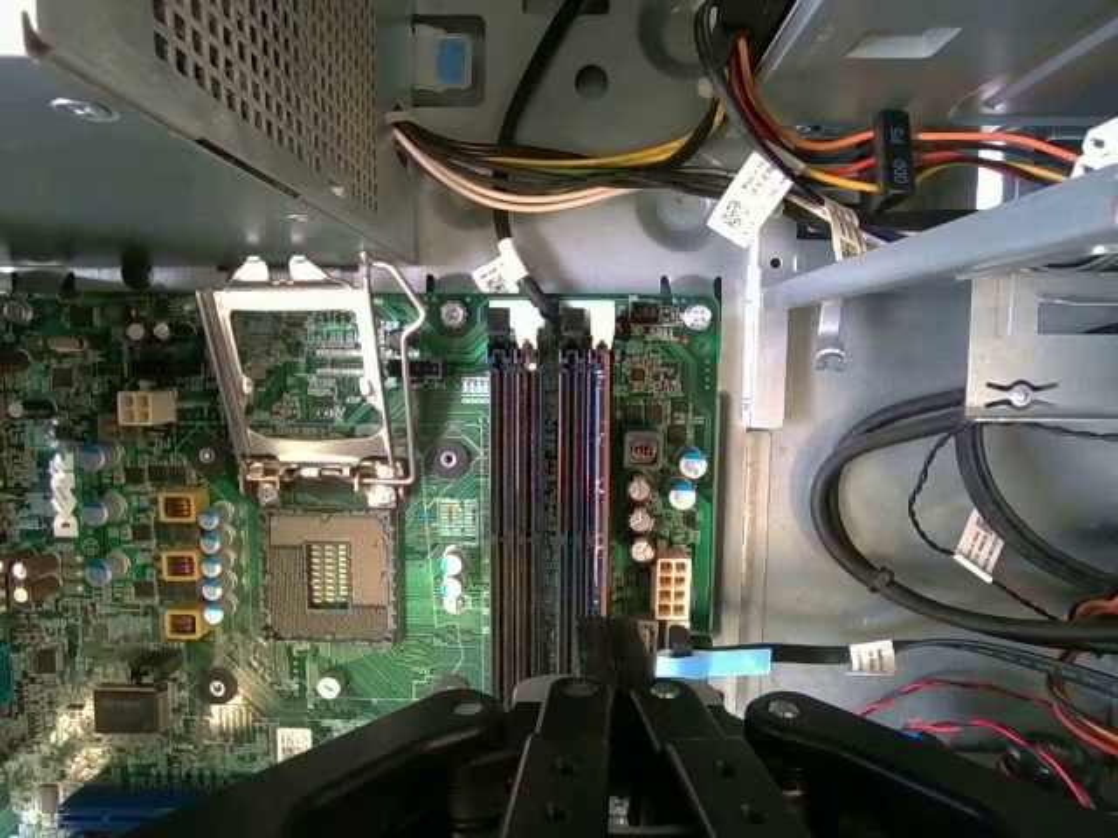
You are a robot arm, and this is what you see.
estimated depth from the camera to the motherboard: 0.214 metres
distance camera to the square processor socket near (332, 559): 0.213 metres
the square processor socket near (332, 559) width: 0.039 metres
